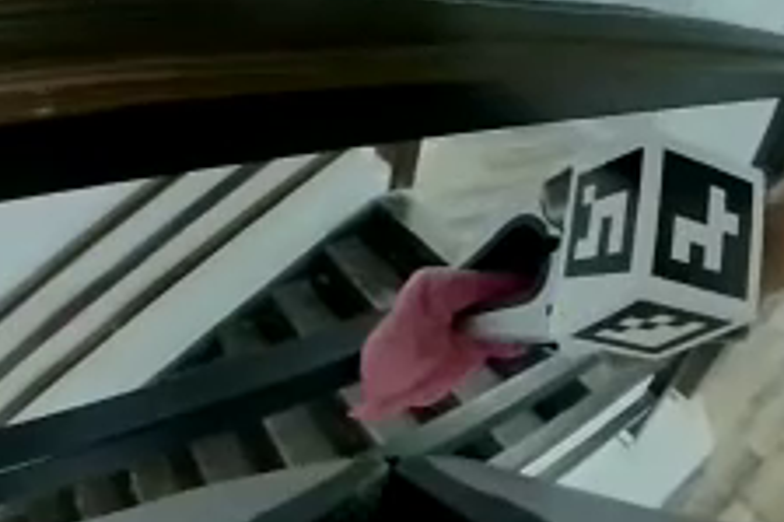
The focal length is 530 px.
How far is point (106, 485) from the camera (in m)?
1.776
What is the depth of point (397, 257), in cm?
215.7
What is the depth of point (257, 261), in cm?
214.6
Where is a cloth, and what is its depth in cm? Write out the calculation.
Location: (418, 355)
Endpoints: (434, 402), (450, 266)
Apparent size = sqrt((450 - 434)^2 + (402 - 266)^2) = 137 px
Real size: about 9.6 cm
Distance from the camera = focal length * real size / apparent size = 530 * 9.6 / 137 = 37.1 cm
